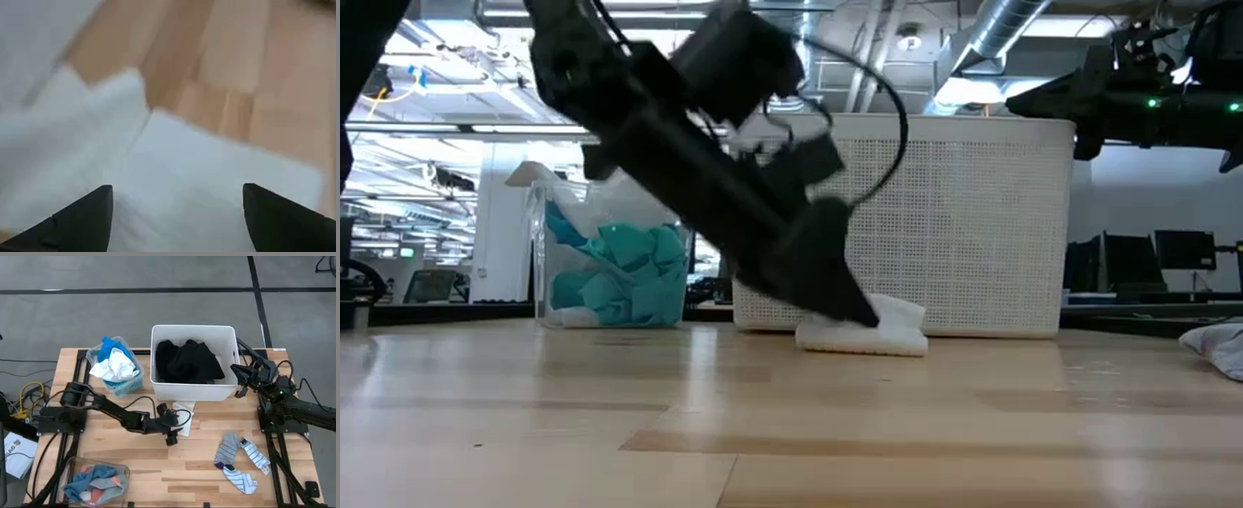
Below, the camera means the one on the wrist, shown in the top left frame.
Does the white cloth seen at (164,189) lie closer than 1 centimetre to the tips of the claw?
no

